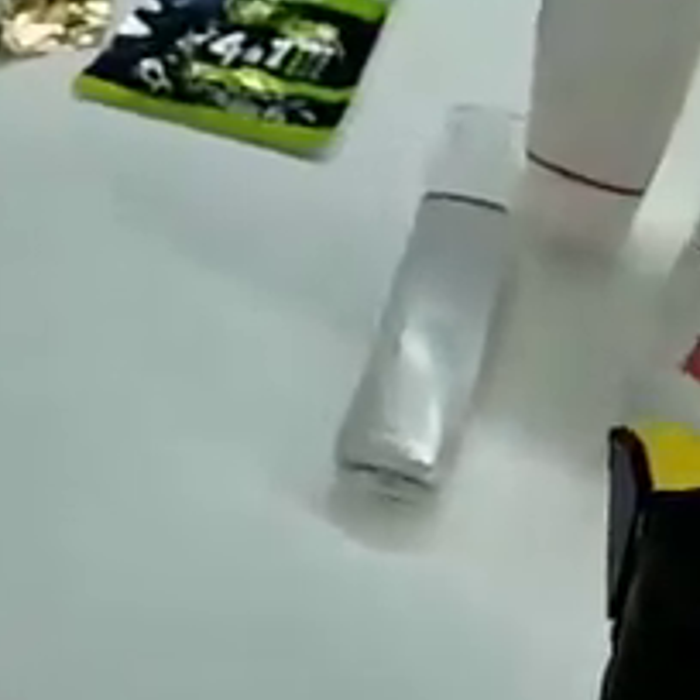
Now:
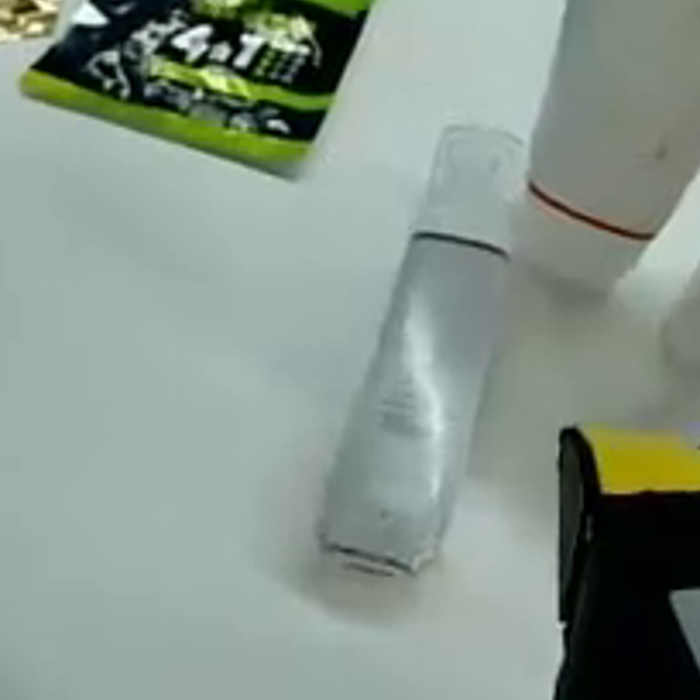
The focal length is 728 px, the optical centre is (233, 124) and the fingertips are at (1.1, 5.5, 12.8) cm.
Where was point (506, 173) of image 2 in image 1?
[508, 145]
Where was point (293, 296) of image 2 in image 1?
[319, 261]
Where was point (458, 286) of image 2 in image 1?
[463, 239]
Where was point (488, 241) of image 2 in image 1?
[490, 199]
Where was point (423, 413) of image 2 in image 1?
[433, 349]
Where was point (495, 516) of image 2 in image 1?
[505, 442]
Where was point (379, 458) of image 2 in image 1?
[394, 393]
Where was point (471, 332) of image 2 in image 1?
[475, 278]
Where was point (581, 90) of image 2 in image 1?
[559, 63]
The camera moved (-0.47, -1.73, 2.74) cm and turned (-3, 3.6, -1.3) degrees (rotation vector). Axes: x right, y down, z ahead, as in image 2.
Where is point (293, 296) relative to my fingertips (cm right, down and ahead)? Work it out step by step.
Same point in image 1: (319, 261)
Lens distortion: small
Without the rotation = (319, 261) rotated by (3, -3.6, 1.3) degrees = (270, 223)
Disparity in y = 223 − 296 = -73 px
Pixels from centre = 223 − 124 = 99 px
Depth = (focal length × move down − pixels from centre × move ahead) / disparity = (728 × (-1.73) − 99 × 2.74) / (-73) = (-1259.44 − 271.26) / (-73) = -1530.7 / (-73) = 21.0 cm
Right of the camera ≈ 1.8 cm
Down from the camera ≈ 5.1 cm
Offset = (right, down, depth) − fingertips = (1.8, 5.1, 21.0) − (1.1, 5.5, 12.8) = (0.7, -0.4, 8.2) cm
If I closed now, would that point be between the fingertips? no
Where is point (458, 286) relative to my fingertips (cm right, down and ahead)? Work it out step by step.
Same point in image 1: (463, 239)
Lens distortion: significant, but it mostly cancels in the depth
Without the rotation = (463, 239) rotated by (3, -3.6, 1.3) degrees = (410, 203)
Disparity in y = 203 − 286 = -83 px
Pixels from centre = 203 − 124 = 79 px
Depth = (focal length × move down − pixels from centre × move ahead) / disparity = (728 × (-1.73) − 79 × 2.74) / (-83) = (-1259.44 − 216.46) / (-83) = -1475.9 / (-83) = 17.8 cm
Right of the camera ≈ 5.8 cm
Down from the camera ≈ 4.2 cm
Offset = (right, down, depth) − fingertips = (5.8, 4.2, 17.8) − (1.1, 5.5, 12.8) = (4.7, -1.3, 5.0) cm
If I closed now, would that point be between the fingertips? no
